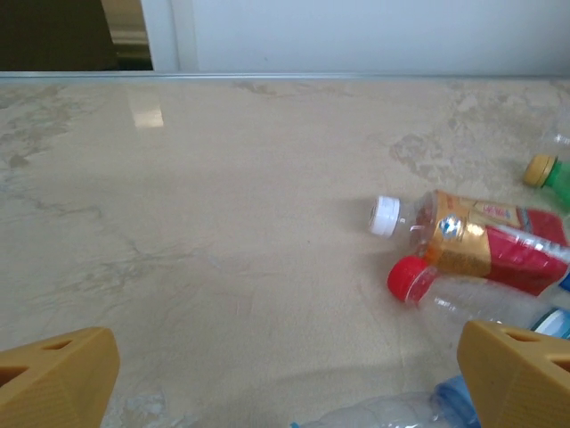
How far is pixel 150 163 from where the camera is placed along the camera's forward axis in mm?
325

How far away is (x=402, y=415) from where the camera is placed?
171mm

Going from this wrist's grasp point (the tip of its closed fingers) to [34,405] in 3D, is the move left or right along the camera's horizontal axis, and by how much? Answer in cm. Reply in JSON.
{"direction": "left", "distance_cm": 4.8}

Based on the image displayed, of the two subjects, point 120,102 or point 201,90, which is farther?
point 201,90

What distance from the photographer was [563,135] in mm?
342

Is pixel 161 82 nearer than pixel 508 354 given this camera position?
No

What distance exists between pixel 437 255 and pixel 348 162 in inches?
5.50

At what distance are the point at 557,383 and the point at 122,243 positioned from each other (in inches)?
10.54

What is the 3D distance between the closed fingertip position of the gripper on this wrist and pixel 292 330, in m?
0.15

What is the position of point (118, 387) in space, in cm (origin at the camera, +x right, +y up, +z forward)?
(-9.7, -10.4, 20.3)

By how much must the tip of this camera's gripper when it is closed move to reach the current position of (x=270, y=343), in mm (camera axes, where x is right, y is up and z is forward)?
(-8, -53, 135)

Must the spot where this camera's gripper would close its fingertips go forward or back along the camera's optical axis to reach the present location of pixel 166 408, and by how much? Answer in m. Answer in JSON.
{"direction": "forward", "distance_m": 0.105}

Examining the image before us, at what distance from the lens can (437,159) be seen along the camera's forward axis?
368 mm

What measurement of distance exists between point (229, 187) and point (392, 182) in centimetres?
15.8

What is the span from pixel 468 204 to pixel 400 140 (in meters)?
0.16

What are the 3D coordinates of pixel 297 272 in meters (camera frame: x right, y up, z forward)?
(0.013, -0.046, 0.265)

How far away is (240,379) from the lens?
8.39 inches

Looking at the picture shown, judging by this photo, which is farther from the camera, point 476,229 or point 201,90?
point 201,90

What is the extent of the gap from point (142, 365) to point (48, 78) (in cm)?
35.9

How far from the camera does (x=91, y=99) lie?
14.95 inches

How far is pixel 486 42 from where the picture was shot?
1.822 feet

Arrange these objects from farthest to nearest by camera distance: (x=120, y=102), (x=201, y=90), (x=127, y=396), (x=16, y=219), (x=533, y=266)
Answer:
(x=201, y=90) > (x=120, y=102) > (x=16, y=219) > (x=533, y=266) > (x=127, y=396)

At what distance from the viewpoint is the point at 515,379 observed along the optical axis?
72 mm

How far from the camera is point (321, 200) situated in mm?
315

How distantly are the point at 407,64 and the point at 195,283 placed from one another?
0.51 m

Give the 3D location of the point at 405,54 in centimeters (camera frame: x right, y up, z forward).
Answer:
(19.9, 25.1, 55.2)

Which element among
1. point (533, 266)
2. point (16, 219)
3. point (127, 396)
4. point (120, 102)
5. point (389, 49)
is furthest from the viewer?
point (389, 49)
